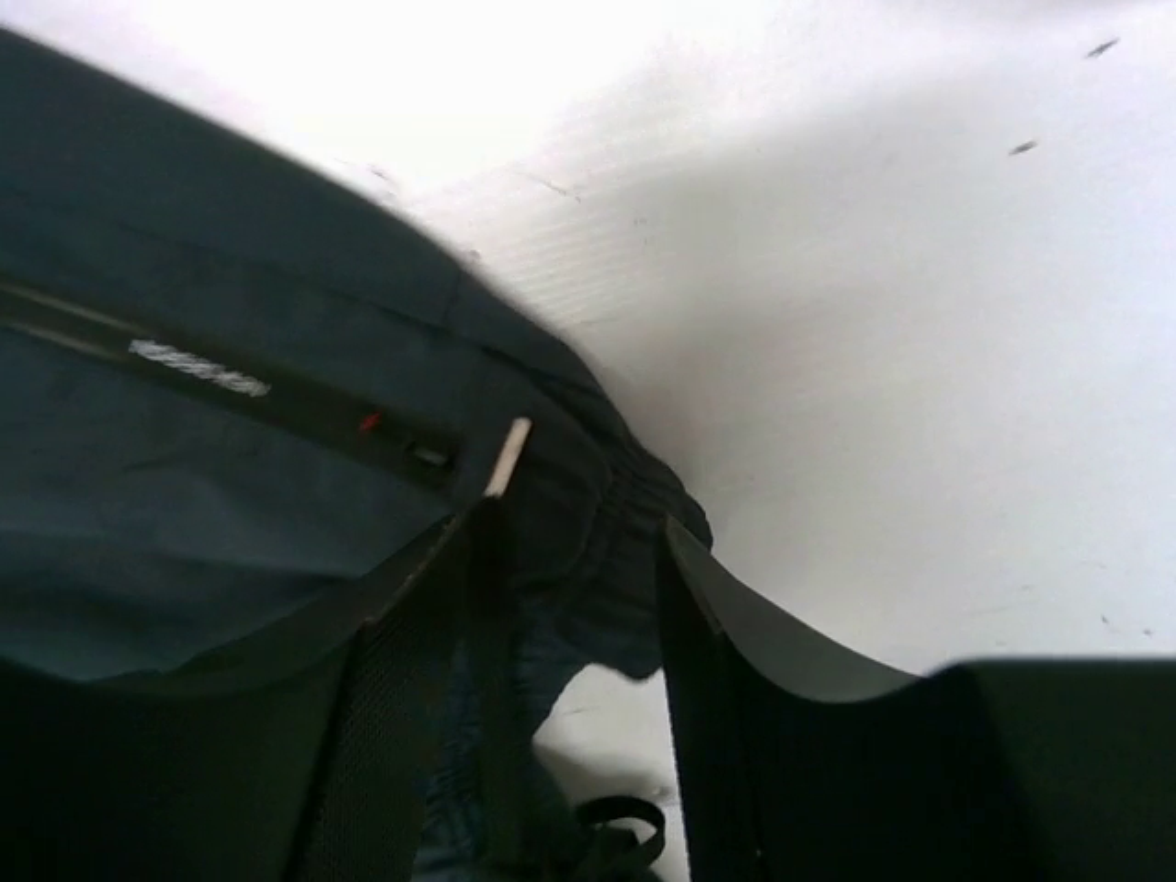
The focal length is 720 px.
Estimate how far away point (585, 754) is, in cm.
26.0
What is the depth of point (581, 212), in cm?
16.8
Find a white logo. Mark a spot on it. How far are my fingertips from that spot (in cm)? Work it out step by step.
Where the fingertips would meet: pixel (558, 532), depth: about 14.9 cm
White logo: pixel (160, 353), depth: about 18.1 cm
Ahead = object depth - fingertip depth = 18.1 - 14.9 = 3.2 cm
Right of the fingertips: about -10.2 cm
Down from the fingertips: about -4.1 cm
Total distance = sqrt(ahead^2 + right^2 + down^2) = sqrt(3.2^2 + (-10.2)^2 + (-4.1)^2) = 11.4 cm
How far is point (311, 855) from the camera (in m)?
0.073
